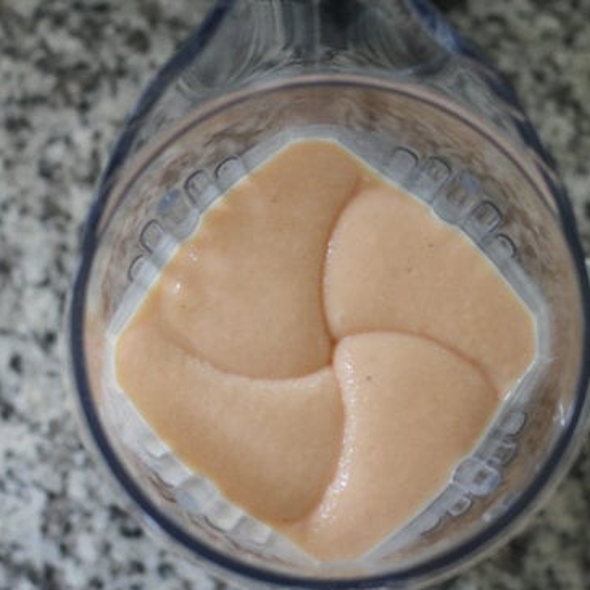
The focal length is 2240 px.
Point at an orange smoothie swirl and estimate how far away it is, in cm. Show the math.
Location: (324, 350)
Endpoints: (195, 234), (453, 466)
Apparent size = √((453 - 195)² + (466 - 234)²) = 347 px
Physical size ≈ 9.7 cm
Distance = focal length · physical size / apparent size = 2240 · 9.7 / 347 = 62.6 cm
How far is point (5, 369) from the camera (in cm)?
75.0
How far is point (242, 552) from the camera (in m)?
0.631
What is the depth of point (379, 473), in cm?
62.0
